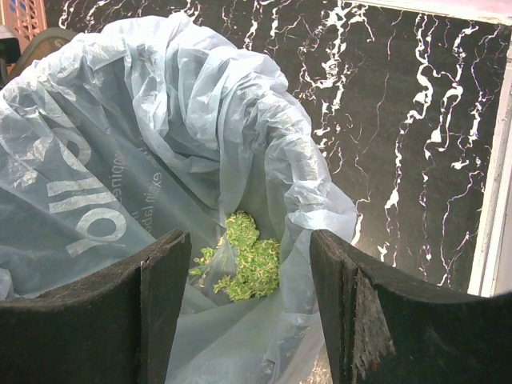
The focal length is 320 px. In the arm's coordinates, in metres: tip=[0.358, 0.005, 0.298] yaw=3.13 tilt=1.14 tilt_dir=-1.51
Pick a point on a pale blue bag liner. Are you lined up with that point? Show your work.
Pale blue bag liner: at (154, 128)
Going straight down, the gripper lands at: (274, 258)
Gap right in the picture ~ -0.069 m
Gap up in the picture ~ 0.079 m
Picture right, in the arm's axes = (cos(yaw), sin(yaw)) = (cos(3.13), sin(3.13)) = (-1.000, 0.012)
Picture up, in the arm's axes = (-sin(yaw), cos(yaw)) = (-0.012, -1.000)
Move = gap right * picture right + gap up * picture up = -0.069 * (-1.000, 0.012) + 0.079 * (-0.012, -1.000) = (0.068, -0.080) m
New position = tip + move = (0.358, 0.005) + (0.068, -0.080) = (0.426, -0.075) m
Distance to move = sqrt(0.068**2 + (-0.080)**2) = 0.105 m
Lined up (within 0.02 m)? 0.105 >= 0.02, so no
